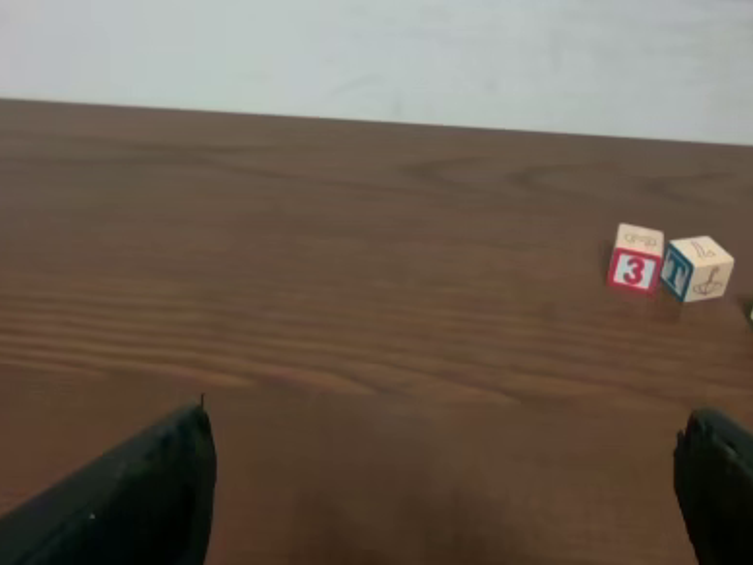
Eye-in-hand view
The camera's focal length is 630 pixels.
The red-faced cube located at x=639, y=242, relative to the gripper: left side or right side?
From the hand's current position, the red-faced cube located at x=639, y=242 is to the right.
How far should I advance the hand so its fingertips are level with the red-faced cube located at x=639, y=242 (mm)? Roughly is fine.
Projected onto the approach axis, the distance from the fingertips to the red-faced cube located at x=639, y=242 comes to 284 millimeters.
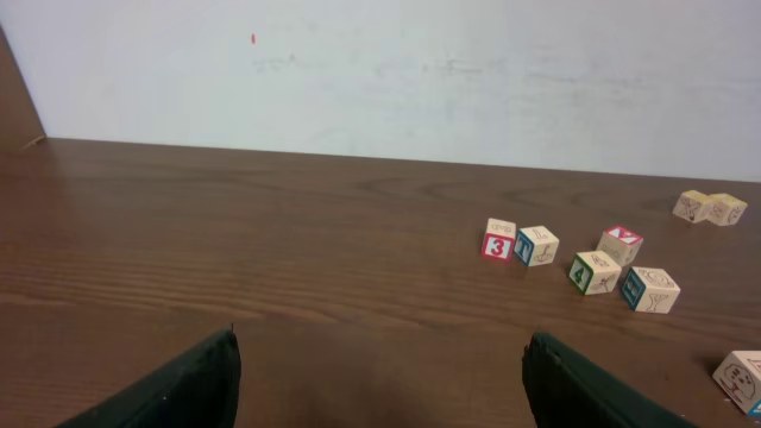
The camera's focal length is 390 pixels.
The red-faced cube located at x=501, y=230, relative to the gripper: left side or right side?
From the hand's current position, the red-faced cube located at x=501, y=230 is to the right.
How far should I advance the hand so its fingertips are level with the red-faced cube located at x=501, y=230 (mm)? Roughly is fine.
Projected onto the approach axis, the distance from the fingertips to the red-faced cube located at x=501, y=230 comes to 284 millimeters.
